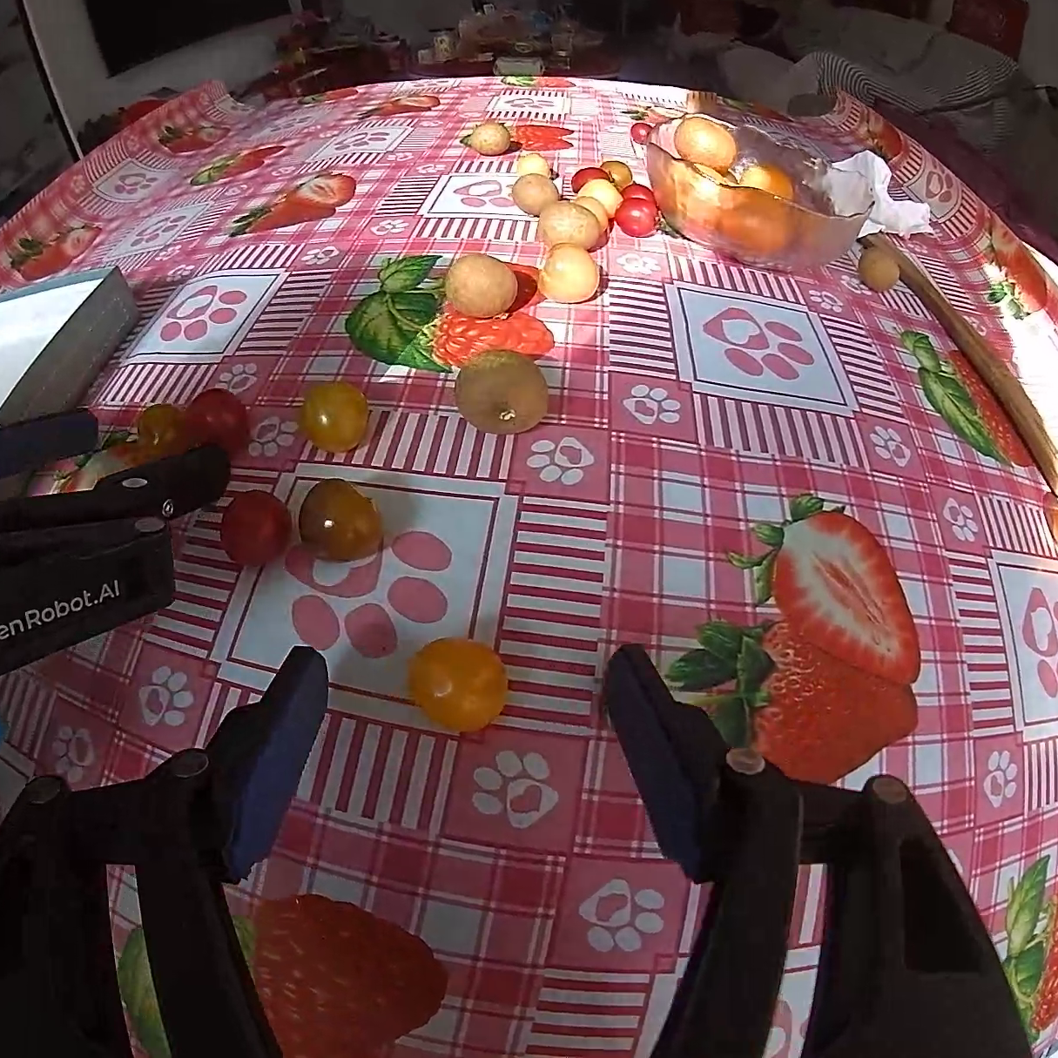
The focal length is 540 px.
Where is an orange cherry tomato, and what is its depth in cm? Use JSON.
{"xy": [459, 682], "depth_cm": 11.0}
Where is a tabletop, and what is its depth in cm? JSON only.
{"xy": [784, 467], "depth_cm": 15.1}
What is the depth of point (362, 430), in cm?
16.1
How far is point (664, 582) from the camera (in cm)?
13.5
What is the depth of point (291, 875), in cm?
10.2
